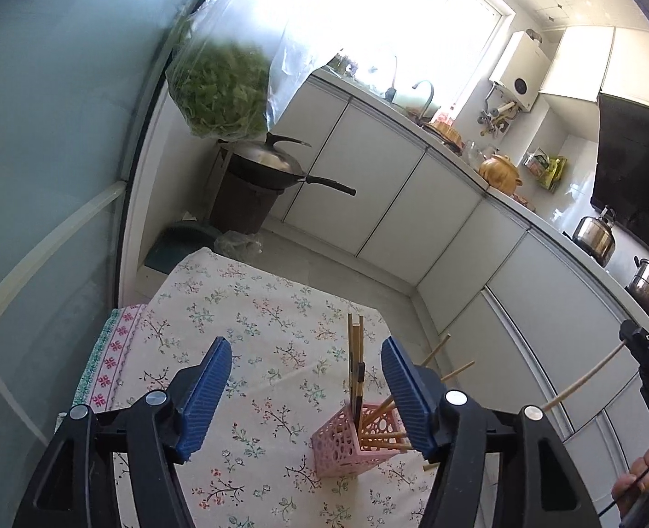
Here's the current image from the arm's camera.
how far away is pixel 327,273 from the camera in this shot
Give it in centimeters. 132.8 cm
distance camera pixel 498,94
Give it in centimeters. 138.5 cm
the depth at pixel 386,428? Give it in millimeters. 320 mm
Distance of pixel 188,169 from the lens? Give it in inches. 32.1 in
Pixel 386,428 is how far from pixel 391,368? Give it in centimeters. 28.4 cm
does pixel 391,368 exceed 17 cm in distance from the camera no
